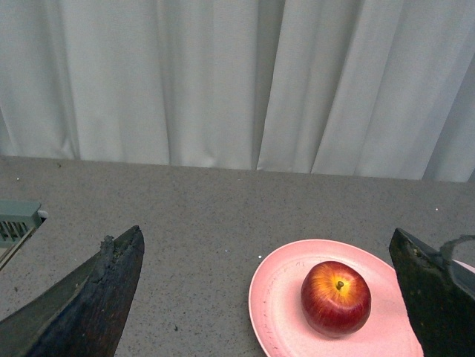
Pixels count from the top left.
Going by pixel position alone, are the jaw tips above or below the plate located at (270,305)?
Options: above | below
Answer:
above
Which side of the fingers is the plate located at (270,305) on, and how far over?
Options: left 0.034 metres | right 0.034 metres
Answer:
right 0.034 metres
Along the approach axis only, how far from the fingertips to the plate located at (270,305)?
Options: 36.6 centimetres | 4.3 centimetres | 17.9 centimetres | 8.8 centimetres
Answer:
17.9 centimetres
